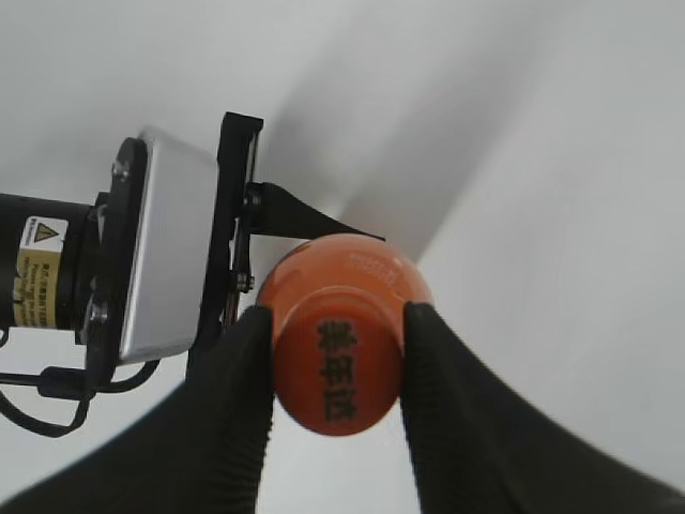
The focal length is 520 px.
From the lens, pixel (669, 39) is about 342 mm away.
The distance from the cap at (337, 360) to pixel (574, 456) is 56 mm.
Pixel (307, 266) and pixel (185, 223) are 42 mm apart.
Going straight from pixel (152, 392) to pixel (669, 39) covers 411 mm.
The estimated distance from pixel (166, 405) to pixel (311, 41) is 313 mm.
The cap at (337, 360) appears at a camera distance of 113 mm.
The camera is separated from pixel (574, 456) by 66 mm.
